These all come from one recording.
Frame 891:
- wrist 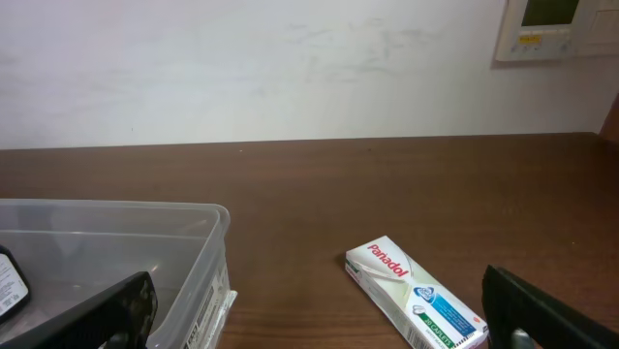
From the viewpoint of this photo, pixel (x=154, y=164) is 22 inches away.
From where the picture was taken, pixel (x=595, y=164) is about 20 inches away.
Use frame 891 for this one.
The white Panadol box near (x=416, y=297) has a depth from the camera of 10 inches.
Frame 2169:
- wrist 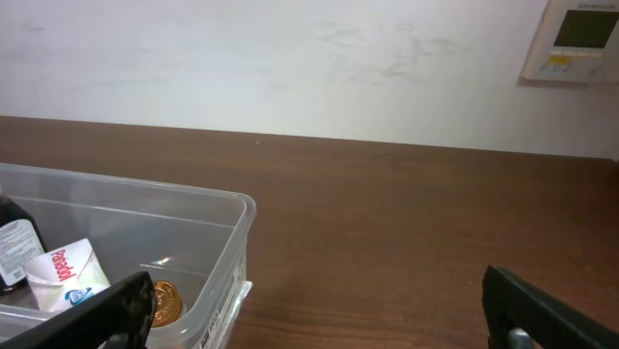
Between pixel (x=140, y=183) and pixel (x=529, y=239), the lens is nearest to pixel (x=140, y=183).
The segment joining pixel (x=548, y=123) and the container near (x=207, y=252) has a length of 25 inches.
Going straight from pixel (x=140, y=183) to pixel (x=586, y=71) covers 27 inches.
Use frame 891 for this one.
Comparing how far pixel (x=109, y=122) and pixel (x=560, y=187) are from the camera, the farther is pixel (x=109, y=122).
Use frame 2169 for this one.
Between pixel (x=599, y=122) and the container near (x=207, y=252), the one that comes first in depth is the container near (x=207, y=252).
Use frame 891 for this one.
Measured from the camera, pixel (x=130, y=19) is 20 inches away.
